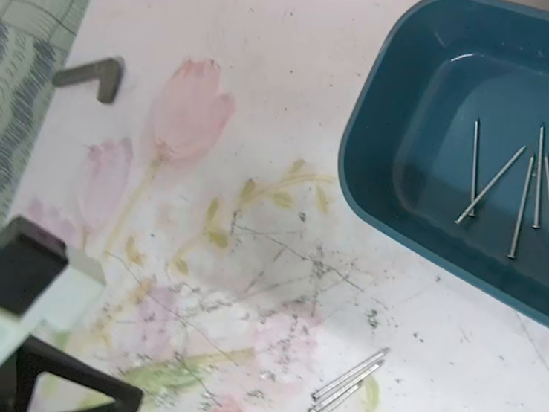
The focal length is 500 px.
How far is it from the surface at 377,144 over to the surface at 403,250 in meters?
0.081m
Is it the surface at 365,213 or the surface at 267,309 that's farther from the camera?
I think the surface at 267,309.
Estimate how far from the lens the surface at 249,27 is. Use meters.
About 0.546m.
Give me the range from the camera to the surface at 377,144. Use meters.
I'd say 0.379m.
